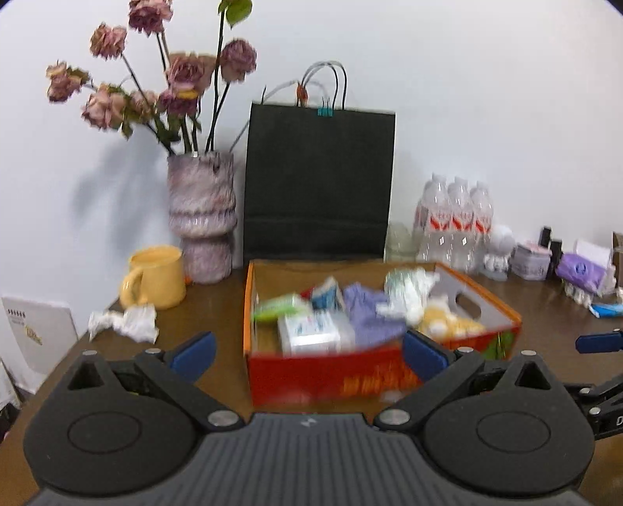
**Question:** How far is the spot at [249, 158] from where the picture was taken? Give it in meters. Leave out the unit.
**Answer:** 0.462

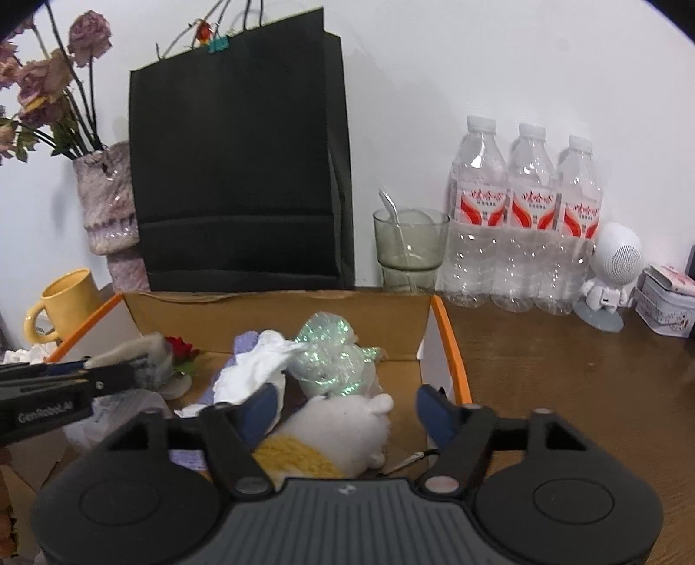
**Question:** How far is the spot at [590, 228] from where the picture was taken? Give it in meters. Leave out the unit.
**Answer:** 0.288

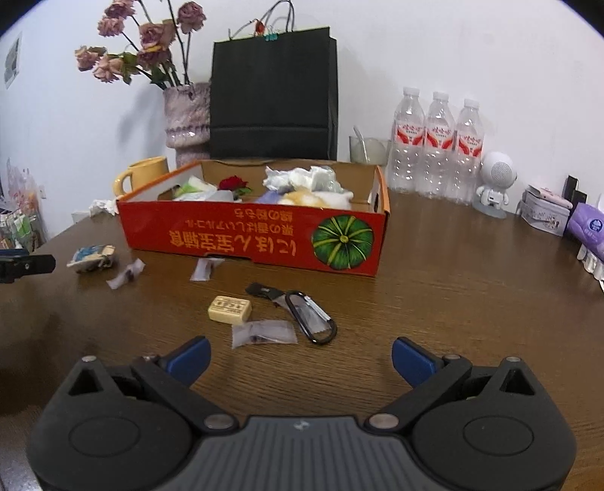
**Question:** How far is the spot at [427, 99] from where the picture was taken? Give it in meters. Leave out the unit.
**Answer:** 0.459

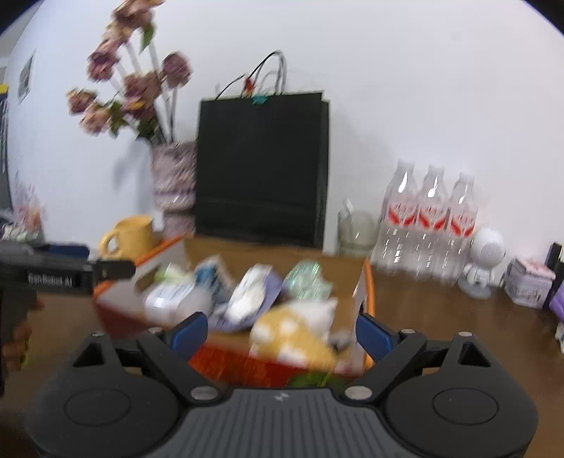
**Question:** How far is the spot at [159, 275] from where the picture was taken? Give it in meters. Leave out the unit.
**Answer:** 0.377

